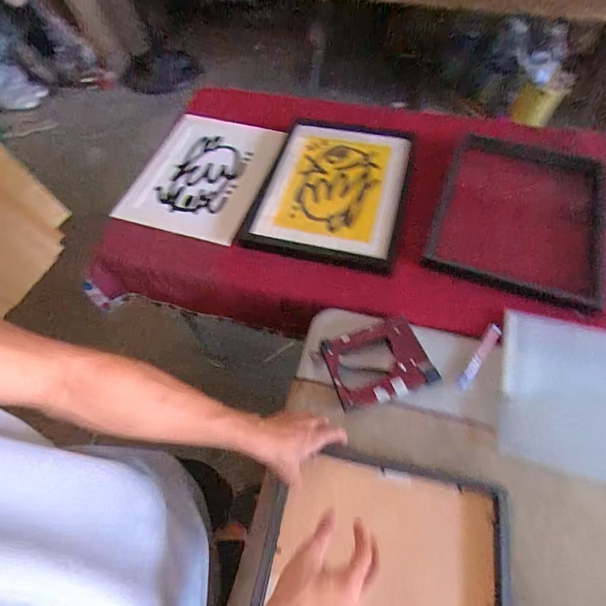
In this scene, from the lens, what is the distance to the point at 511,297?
667mm

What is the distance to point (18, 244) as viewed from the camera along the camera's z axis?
166.9 centimetres

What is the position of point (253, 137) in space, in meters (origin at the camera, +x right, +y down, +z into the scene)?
(-0.124, -0.413, 0.911)

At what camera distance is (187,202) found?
81.6 centimetres

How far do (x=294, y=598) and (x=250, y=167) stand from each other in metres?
0.805

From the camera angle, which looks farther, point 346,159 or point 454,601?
point 346,159

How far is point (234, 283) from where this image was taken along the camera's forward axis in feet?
2.575

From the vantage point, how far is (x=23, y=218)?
1.662 metres

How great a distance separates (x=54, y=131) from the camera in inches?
90.77

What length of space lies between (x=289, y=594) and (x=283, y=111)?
3.381ft

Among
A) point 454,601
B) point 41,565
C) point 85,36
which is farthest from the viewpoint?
point 85,36

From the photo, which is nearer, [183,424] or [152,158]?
[183,424]

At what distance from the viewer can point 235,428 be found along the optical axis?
1.431ft

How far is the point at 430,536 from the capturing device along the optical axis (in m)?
0.509

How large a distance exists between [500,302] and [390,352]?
0.791ft

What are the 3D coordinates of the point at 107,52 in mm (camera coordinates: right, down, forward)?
(-1143, -1464, 2135)

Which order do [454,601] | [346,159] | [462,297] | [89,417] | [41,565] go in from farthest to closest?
[346,159], [462,297], [454,601], [89,417], [41,565]

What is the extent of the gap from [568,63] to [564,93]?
20.6 centimetres

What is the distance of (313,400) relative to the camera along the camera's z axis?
0.591m

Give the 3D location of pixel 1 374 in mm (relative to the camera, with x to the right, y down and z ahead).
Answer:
(-221, 52, 269)

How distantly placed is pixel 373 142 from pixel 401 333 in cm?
48.4

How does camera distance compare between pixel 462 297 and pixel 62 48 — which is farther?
pixel 62 48

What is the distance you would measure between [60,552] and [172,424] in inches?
6.31
